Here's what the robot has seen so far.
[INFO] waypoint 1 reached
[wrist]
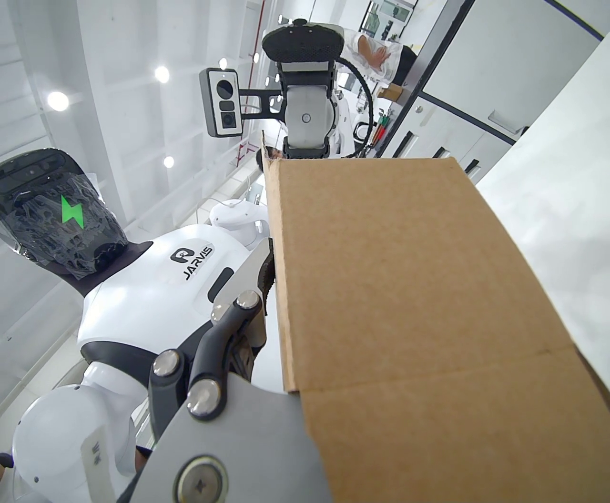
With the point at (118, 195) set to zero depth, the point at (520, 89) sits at -317.5 cm.
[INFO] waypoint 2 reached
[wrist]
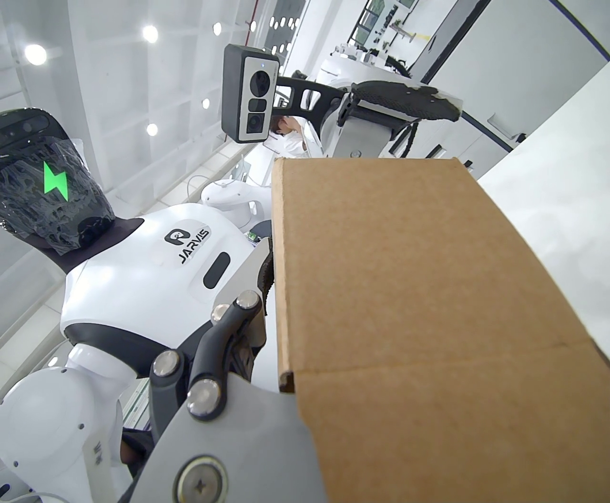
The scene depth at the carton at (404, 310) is 6.1 cm.
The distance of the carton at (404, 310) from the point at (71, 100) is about 493.1 cm.
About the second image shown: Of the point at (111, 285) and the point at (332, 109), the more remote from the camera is the point at (111, 285).
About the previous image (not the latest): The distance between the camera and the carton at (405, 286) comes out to 7.0 cm.
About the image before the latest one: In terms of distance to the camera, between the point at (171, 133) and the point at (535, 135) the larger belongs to the point at (171, 133).
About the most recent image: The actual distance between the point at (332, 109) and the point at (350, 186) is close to 17.7 cm.
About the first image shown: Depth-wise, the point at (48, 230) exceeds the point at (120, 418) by 4.4 cm.
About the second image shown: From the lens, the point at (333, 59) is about 27.9 cm away.
